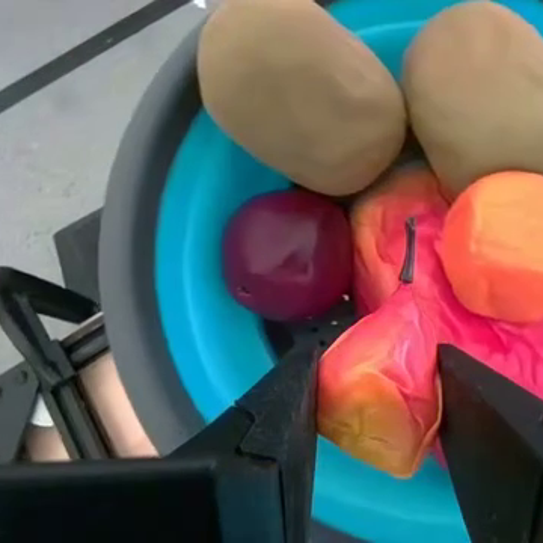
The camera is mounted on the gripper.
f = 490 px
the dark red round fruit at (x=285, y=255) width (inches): 1.7
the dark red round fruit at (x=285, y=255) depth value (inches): 6.2
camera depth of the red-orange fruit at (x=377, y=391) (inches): 3.5
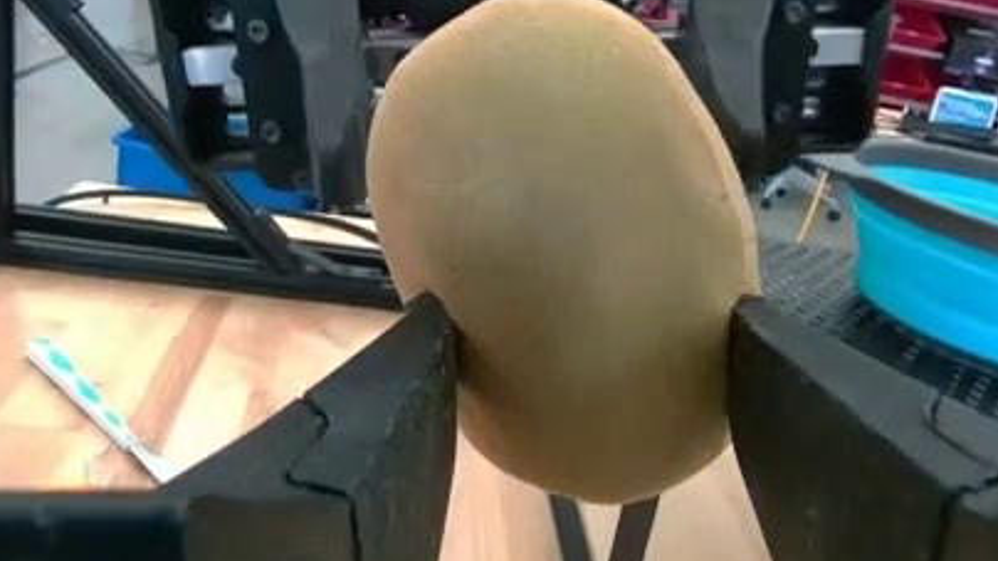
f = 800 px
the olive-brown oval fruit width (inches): 1.6
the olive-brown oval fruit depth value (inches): 3.8
